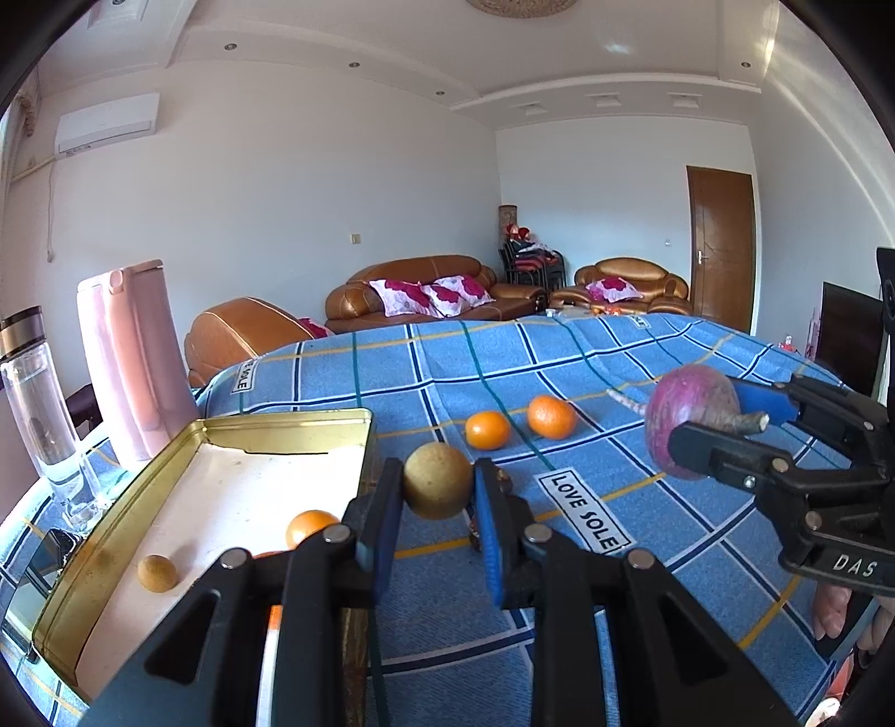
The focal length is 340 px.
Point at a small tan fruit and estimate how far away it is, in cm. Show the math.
Position in the image: (437, 488)
Edges: (404, 480), (472, 480)
Span in pixels = 472 - 404 = 68 px
Physical span ≈ 2.3 cm
Distance = focal length * physical span / span in pixels = 340 * 2.3 / 68 = 11.5 cm
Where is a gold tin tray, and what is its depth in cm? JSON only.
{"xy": [280, 431], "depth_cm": 28.7}
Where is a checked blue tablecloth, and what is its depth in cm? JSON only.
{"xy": [448, 364], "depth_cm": 43.6}
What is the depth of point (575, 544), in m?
0.07
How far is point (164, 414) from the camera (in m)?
0.28
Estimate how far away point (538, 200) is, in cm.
393.1
